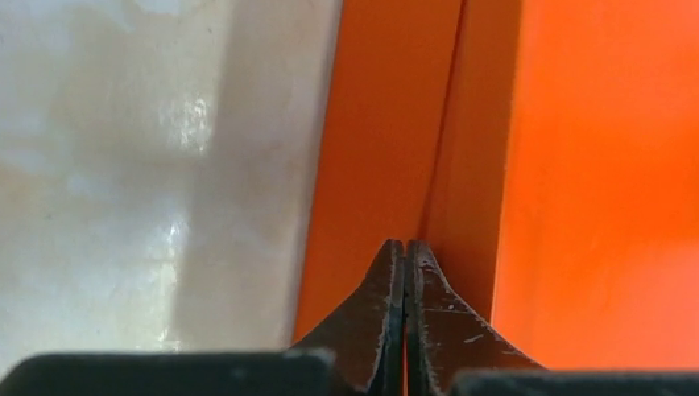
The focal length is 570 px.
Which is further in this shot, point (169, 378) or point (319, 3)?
point (319, 3)

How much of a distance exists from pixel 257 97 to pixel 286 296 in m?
0.066

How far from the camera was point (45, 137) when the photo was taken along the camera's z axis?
137 mm

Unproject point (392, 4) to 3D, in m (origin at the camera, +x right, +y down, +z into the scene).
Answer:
(0.012, -0.055, 0.160)

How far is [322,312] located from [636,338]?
0.109m

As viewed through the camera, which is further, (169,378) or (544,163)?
(544,163)

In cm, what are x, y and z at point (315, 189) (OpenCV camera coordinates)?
(-1.0, -0.3, 18.8)

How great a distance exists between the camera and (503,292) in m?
0.135

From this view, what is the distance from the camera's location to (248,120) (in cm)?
16.8

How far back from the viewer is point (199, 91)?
0.514 ft

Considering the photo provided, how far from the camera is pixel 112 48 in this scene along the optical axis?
0.141 m

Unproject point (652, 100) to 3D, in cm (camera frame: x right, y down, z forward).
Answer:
(9.9, -3.2, 17.6)

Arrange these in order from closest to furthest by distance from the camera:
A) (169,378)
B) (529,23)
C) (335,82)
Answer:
(169,378), (529,23), (335,82)

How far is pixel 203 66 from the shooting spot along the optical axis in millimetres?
155

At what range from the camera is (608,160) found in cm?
16.2

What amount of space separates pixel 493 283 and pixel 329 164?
0.070 m

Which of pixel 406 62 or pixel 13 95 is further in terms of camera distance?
pixel 406 62

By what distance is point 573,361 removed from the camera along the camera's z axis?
16.4 cm

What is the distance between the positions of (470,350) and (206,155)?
10.5 centimetres

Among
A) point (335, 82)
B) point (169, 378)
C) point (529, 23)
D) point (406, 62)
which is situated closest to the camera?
point (169, 378)

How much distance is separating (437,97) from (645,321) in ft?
0.387

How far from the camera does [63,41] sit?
0.134m
